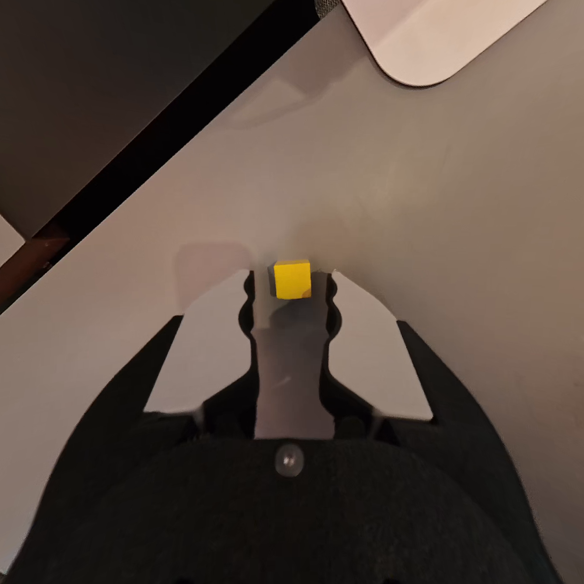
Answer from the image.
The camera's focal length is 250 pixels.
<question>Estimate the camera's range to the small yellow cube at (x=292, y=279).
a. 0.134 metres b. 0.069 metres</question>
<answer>a</answer>
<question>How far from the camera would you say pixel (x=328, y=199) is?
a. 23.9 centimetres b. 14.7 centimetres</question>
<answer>b</answer>
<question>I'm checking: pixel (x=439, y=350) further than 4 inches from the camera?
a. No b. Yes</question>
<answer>b</answer>
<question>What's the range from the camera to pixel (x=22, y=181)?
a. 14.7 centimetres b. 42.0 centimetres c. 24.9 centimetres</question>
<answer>a</answer>
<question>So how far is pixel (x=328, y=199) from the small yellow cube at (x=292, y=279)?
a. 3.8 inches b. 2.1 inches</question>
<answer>b</answer>
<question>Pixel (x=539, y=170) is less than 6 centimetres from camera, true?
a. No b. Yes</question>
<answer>a</answer>
